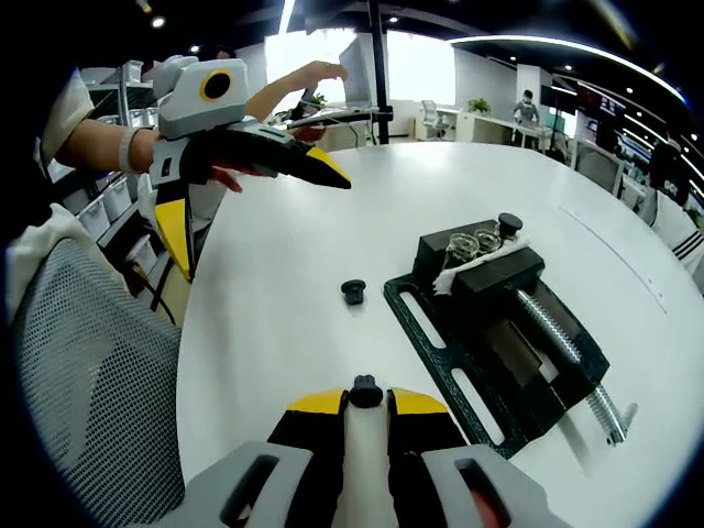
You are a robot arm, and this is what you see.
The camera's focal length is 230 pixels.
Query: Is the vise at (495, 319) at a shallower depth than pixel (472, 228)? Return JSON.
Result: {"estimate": true}
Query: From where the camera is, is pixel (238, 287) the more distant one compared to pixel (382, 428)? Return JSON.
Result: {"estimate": true}
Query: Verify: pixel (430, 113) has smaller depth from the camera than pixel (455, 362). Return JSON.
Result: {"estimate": false}
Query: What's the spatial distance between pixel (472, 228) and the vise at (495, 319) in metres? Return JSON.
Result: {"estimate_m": 0.078}
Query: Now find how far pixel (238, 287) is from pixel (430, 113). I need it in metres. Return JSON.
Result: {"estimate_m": 4.429}
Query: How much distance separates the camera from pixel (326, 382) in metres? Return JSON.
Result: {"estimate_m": 0.131}
